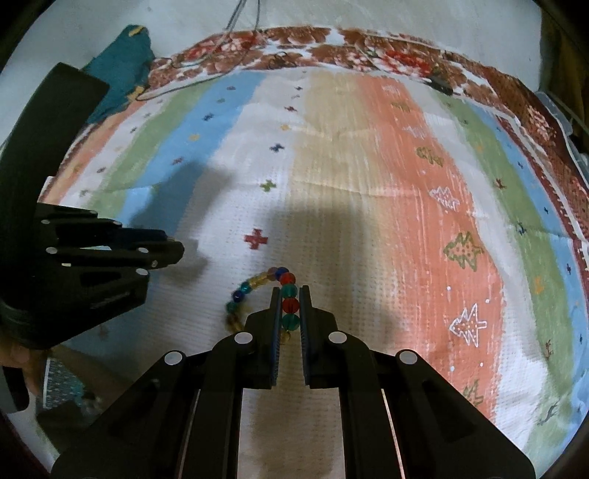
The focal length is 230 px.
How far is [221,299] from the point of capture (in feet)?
0.539

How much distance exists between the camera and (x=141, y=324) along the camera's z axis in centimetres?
15.5

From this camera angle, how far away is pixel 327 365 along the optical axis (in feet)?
0.227

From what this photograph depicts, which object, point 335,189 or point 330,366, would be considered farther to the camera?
point 335,189

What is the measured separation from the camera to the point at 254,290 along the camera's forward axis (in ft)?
0.546

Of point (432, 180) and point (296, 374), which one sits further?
point (432, 180)

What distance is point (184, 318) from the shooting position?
15.8 centimetres

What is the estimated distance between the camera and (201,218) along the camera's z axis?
205 millimetres

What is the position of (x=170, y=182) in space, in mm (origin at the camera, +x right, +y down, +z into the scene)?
(-150, -71, 240)

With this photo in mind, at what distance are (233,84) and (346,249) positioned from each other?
44.1cm

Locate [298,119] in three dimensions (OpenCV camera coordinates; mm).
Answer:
(6, -171, 288)

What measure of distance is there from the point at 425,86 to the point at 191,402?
2.139ft

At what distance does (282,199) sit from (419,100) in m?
0.380

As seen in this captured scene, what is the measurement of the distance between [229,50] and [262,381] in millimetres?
868

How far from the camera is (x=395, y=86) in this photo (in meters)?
0.368

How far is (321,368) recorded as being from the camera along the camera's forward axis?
6.8 cm

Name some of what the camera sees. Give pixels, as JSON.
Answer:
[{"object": "beaded bracelet", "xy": [258, 291]}]
